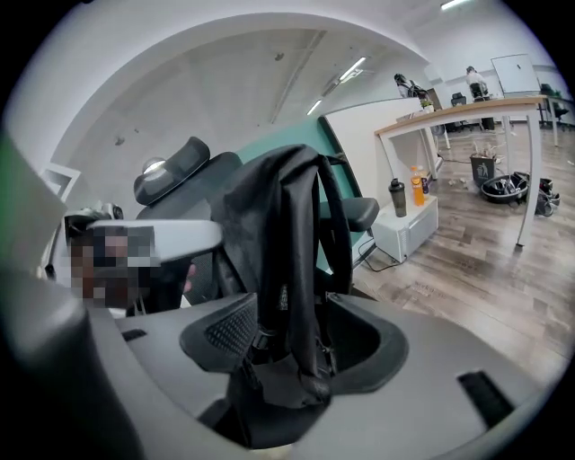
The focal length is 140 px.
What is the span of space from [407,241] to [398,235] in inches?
3.75

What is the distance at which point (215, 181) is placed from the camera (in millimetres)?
469

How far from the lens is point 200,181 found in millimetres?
455

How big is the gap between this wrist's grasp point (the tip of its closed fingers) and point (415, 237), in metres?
0.912

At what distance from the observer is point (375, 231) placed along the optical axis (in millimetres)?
832

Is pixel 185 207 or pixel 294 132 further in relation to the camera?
pixel 294 132

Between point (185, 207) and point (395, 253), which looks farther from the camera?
point (395, 253)

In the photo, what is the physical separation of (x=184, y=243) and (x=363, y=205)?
23.0 cm

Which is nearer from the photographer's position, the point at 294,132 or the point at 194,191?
the point at 194,191

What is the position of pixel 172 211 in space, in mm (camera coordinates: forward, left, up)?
(414, 449, 66)

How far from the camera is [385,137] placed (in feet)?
2.346

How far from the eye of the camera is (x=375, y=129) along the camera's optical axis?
731mm

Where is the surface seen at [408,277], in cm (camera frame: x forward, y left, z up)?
(60.4, -65.9, -27.1)

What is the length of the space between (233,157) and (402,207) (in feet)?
2.903

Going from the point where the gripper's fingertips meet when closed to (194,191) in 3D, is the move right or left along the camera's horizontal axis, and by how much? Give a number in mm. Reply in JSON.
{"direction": "left", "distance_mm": 362}

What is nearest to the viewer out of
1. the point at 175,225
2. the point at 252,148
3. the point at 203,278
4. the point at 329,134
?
the point at 175,225

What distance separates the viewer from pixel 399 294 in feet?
1.877

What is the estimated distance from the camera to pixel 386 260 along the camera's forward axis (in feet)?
2.541

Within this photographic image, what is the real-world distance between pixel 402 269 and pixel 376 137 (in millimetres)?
887

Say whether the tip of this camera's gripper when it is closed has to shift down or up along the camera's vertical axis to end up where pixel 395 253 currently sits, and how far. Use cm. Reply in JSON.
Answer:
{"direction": "down", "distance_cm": 9.7}

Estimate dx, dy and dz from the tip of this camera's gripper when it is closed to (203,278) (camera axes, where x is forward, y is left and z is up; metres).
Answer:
(0.309, 0.302, -0.119)

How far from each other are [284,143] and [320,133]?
0.778 feet

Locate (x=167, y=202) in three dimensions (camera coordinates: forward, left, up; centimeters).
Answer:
(41.2, 47.6, 10.3)

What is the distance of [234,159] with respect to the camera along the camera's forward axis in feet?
1.605

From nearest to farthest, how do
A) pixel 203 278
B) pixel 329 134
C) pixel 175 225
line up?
pixel 175 225 < pixel 203 278 < pixel 329 134

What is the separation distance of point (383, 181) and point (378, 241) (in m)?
0.420

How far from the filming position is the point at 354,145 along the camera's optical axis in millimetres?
705
